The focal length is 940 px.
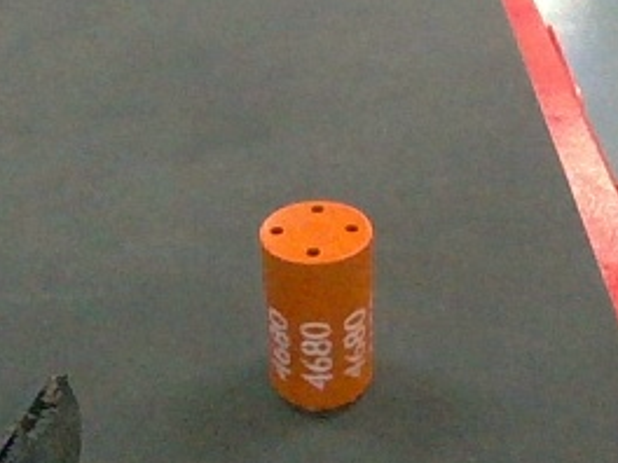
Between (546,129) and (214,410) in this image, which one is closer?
(214,410)

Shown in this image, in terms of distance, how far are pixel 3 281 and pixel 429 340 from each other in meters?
0.216

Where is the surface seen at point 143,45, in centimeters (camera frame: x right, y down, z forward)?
(-13.3, -15.2, 76.7)

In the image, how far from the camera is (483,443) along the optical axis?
14.78 inches

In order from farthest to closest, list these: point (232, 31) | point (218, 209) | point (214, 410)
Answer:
point (232, 31), point (218, 209), point (214, 410)

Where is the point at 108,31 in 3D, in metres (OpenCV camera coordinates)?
(-0.168, -0.169, 0.795)

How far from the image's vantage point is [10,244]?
20.17 inches

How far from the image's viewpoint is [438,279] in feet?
1.551

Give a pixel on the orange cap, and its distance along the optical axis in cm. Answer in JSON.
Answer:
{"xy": [317, 309], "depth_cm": 36.3}

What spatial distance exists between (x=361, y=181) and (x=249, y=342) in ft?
0.538

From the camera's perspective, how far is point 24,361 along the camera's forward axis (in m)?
0.429

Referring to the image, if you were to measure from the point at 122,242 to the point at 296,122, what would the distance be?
0.566 ft

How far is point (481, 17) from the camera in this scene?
2.644 feet

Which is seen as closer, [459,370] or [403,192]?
[459,370]

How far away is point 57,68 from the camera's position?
28.57 inches

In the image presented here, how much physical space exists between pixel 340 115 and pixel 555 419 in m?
0.315

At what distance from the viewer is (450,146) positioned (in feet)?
1.972

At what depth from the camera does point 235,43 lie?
76.4cm
